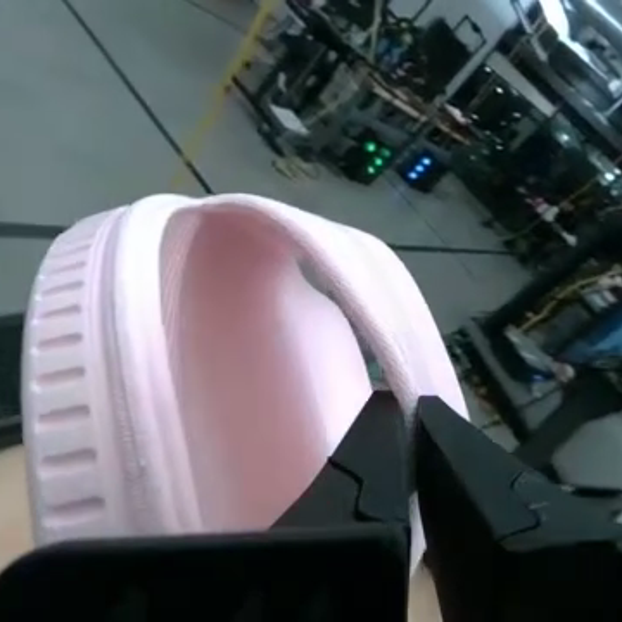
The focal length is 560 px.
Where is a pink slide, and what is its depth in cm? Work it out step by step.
Location: (137, 292)
Edges: (22, 374), (443, 347)
Apparent span = √((443 − 22)² + (374 − 347)²) = 422 px
Physical span ≈ 8.1 cm
Depth = focal length × physical span / apparent span = 560 × 8.1 / 422 = 10.7 cm
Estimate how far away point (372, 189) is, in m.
5.21
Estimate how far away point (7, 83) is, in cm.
241.6
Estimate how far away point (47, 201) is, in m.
2.10
